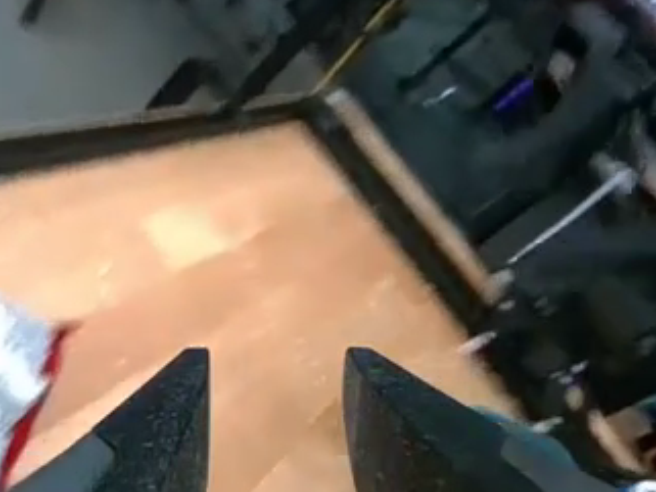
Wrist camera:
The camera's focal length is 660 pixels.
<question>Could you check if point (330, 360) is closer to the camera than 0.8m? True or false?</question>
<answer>true</answer>
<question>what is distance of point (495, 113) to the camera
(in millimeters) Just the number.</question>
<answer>3887</answer>
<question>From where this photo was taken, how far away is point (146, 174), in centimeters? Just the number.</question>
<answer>49.7</answer>
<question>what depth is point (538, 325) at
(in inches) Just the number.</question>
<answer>30.6</answer>
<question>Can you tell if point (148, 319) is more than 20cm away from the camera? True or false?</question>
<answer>true</answer>
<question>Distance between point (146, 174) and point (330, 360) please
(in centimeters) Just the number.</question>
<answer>20.7</answer>
